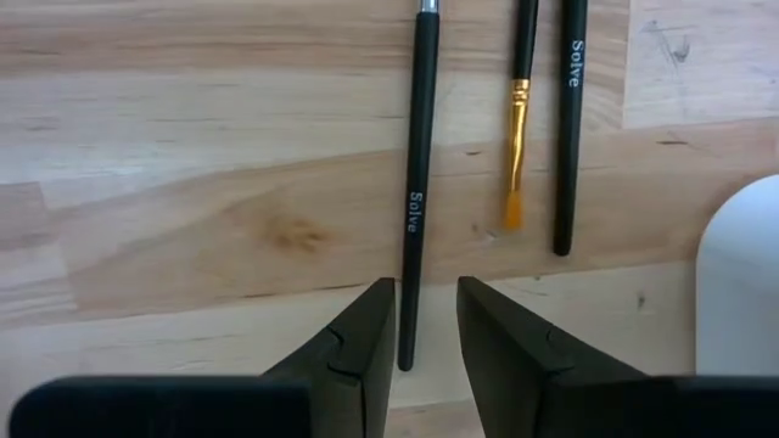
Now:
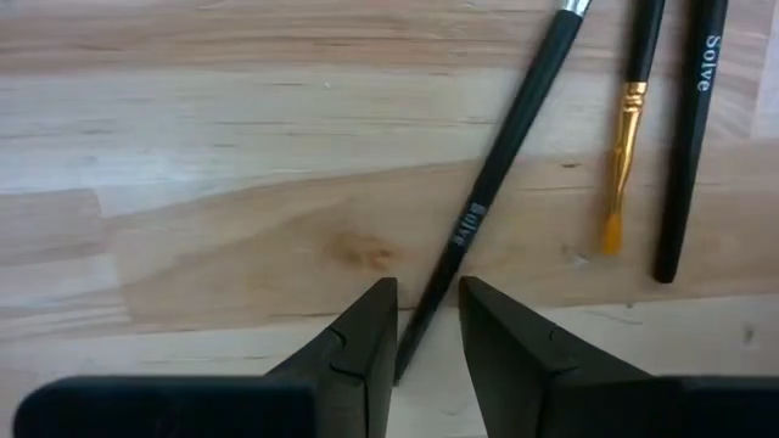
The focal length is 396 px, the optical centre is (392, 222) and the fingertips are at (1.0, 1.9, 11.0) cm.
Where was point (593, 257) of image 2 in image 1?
[500, 234]
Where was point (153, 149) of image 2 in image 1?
[97, 144]
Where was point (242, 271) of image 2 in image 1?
[184, 257]
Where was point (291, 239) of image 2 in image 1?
[228, 225]
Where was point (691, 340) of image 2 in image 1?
[593, 308]
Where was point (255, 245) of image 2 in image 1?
[195, 232]
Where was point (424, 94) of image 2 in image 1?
[342, 92]
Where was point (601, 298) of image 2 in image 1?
[512, 272]
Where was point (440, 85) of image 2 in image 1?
[357, 84]
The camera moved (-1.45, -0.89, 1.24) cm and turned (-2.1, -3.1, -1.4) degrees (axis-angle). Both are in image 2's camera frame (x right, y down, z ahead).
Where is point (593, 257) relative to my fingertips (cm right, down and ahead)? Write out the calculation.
Same point in image 1: (500, 234)
Lens distortion: small
Corrected for the turn = (500, 234) rotated by (2.1, 3.1, 1.4) degrees = (523, 222)
Disparity in x = 523 - 593 = -70 px
Pixels from centre = 523 - 392 = 131 px
Depth = (focal length × move right - pixels from centre × move ahead) / disparity = (396 × (-1.45) - 131 × 1.24) / (-70) = (-574.2 - 162.44) / (-70) = -736.64 / (-70) = 10.5 cm
Right of the camera = (x - centre x) × depth / focal length = (593 - 392) × 10.5 / 396 = 5.3 cm
Down from the camera = (y - centre y) × depth / focal length = (257 - 222) × 10.5 / 396 = 0.9 cm
From the fingertips = (right, down, depth) - fingertips = (5.3, 0.9, 10.5) - (1.0, 1.9, 11.0) = (4.3, -1.0, -0.5) cm
If I closed now, would that point be between the fingertips? maybe
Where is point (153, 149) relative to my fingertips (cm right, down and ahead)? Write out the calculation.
Same point in image 1: (97, 144)
Lens distortion: small
Corrected for the turn = (97, 144) rotated by (2.1, 3.1, 1.4) degrees = (129, 125)
Disparity in x = 129 - 153 = -24 px
Pixels from centre = 129 - 392 = -263 px
Depth = (focal length × move right - pixels from centre × move ahead) / disparity = (396 × (-1.45) - (-263) × 1.24) / (-24) = (-574.2 - (-326.12)) / (-24) = -248.08 / (-24) = 10.3 cm
Right of the camera = (x - centre x) × depth / focal length = (153 - 392) × 10.3 / 396 = -6.2 cm
Down from the camera = (y - centre y) × depth / focal length = (149 - 222) × 10.3 / 396 = -1.9 cm
From the fingertips = (right, down, depth) - fingertips = (-6.2, -1.9, 10.3) - (1.0, 1.9, 11.0) = (-7.2, -3.8, -0.7) cm
If I closed now, would that point be between the fingertips? no
